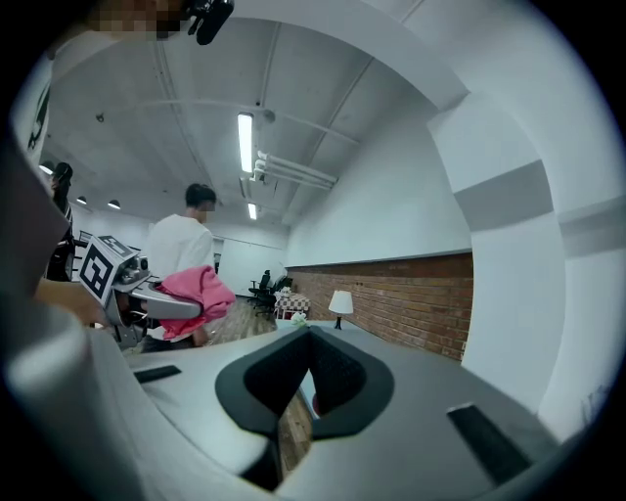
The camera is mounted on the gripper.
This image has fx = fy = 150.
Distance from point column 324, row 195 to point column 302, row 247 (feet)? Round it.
4 ft
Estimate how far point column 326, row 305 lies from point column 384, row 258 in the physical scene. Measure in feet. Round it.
4 ft
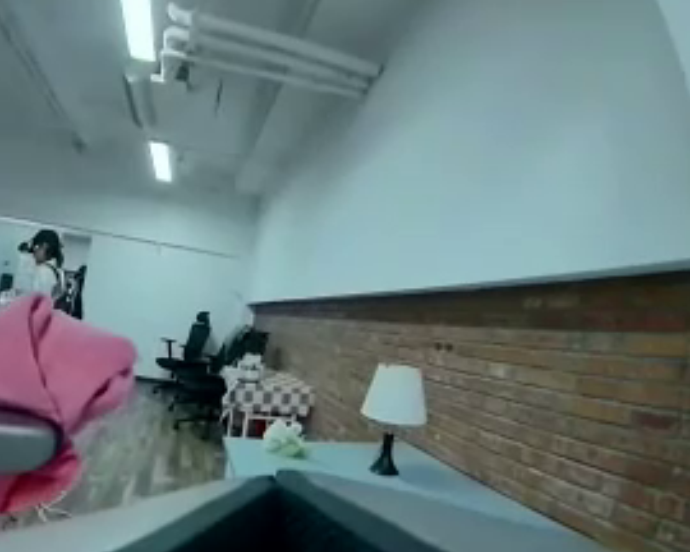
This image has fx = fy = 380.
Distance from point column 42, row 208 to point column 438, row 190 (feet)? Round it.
18 ft
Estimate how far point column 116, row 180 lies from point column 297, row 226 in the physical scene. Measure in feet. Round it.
11 ft
